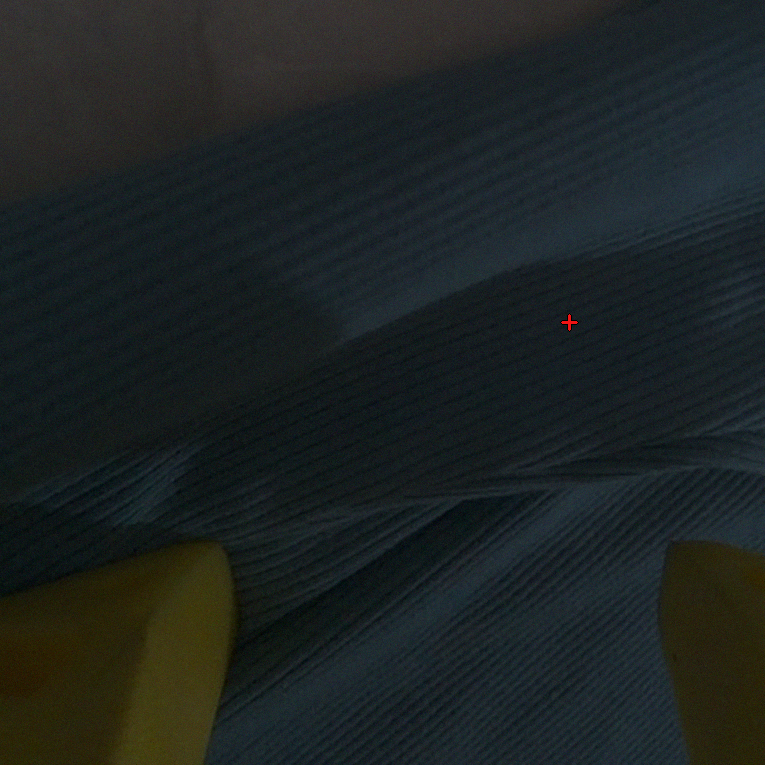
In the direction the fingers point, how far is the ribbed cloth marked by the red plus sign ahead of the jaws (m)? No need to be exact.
Approx. 0.02 meters
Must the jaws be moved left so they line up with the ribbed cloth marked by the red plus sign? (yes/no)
No
